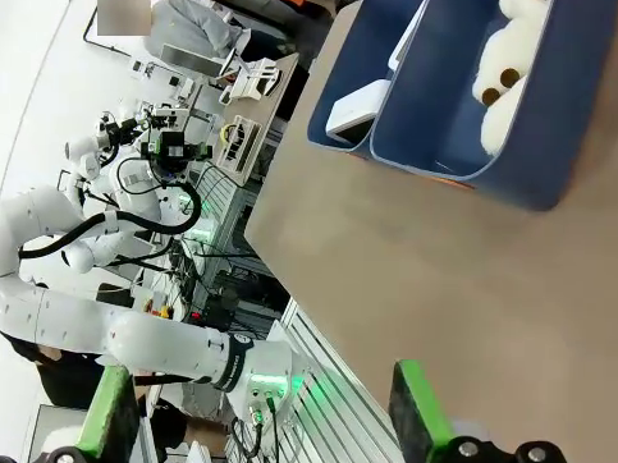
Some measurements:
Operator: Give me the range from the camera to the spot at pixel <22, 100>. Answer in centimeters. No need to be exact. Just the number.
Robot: 376
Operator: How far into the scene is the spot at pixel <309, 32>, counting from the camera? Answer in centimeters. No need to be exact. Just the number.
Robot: 402
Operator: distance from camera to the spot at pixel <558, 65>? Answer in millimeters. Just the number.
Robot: 308
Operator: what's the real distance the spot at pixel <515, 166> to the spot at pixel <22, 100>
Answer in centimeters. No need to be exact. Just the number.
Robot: 467
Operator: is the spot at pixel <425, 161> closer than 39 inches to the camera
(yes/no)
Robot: yes
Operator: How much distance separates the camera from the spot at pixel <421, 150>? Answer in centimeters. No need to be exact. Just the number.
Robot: 51
